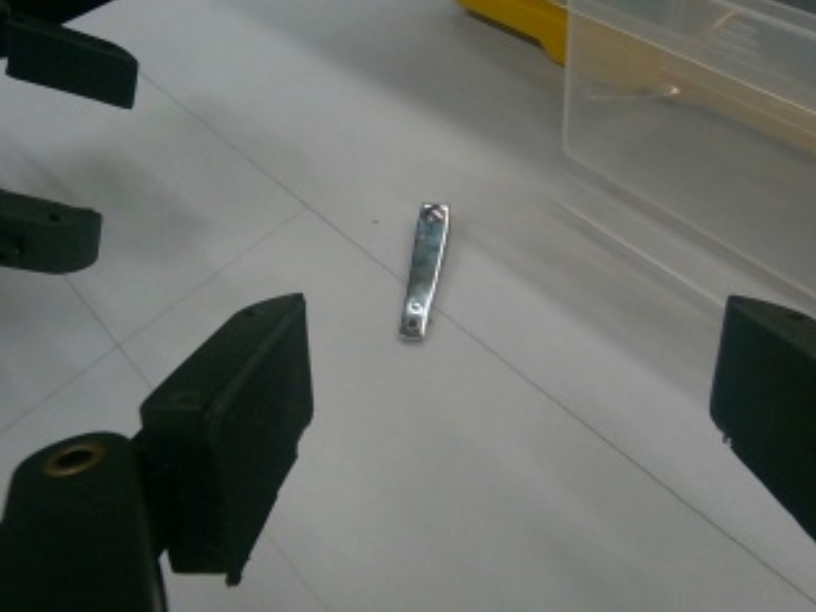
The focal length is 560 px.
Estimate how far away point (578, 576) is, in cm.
16.0
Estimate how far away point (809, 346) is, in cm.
8.0
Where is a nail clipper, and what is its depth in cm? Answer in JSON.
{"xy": [426, 270], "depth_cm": 21.1}
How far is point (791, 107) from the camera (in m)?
0.143
